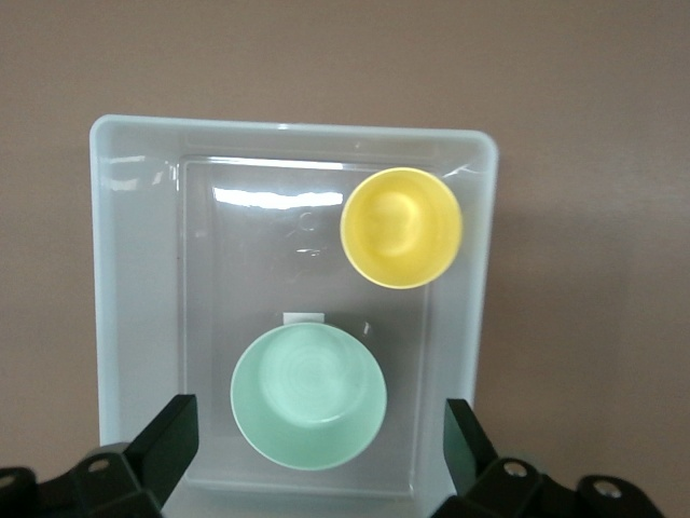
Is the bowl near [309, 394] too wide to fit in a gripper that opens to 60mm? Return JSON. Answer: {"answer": true}
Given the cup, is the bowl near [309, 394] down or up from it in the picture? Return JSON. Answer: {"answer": "down"}
